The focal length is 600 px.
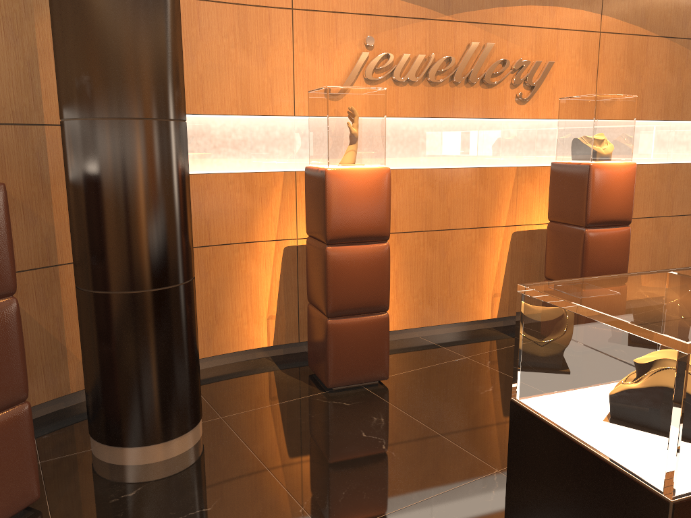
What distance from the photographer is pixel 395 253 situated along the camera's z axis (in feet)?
16.1

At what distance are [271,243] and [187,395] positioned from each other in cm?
156

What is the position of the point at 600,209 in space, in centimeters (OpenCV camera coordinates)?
(193, -38, 454)

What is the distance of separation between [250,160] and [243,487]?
233cm

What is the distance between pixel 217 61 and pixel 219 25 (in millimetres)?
236

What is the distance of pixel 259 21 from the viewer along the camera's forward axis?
4.20 meters

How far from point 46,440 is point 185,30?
269 centimetres

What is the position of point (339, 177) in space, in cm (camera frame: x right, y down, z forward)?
(-4, -51, 377)

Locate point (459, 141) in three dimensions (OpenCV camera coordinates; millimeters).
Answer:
(944, -966, 4940)

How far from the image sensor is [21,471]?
2656 mm

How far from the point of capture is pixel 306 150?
450 centimetres

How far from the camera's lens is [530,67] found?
5045 mm

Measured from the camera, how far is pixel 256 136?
4336 millimetres

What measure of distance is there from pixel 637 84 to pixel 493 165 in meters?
1.66

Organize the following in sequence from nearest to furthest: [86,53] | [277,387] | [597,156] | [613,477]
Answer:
1. [613,477]
2. [86,53]
3. [277,387]
4. [597,156]

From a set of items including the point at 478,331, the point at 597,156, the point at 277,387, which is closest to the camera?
the point at 277,387

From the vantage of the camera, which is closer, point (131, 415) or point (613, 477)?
point (613, 477)

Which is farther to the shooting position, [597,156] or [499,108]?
[499,108]

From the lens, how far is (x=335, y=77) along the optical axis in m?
4.47

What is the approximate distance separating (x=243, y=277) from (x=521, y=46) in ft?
9.79

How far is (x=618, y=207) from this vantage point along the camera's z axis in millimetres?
4591

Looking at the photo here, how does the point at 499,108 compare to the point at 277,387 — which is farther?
the point at 499,108

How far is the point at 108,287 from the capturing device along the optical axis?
2.95m
